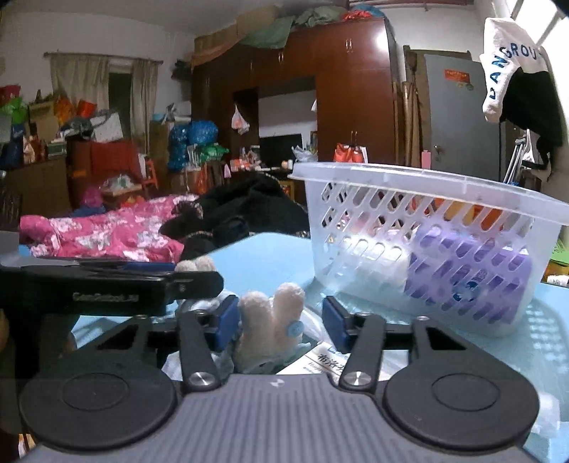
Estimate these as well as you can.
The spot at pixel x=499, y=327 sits 0.17 m from the camera.
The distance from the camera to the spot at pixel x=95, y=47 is 2.18 m.
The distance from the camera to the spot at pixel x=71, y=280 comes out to 0.10 m.
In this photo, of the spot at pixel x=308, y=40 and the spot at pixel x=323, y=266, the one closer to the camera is the spot at pixel x=323, y=266.
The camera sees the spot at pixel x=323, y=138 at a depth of 2.52 m.
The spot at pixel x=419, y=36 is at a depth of 2.05 m.
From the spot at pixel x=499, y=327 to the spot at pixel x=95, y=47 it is 4.31 m.
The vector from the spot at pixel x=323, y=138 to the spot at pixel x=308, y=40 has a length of 1.14 m.
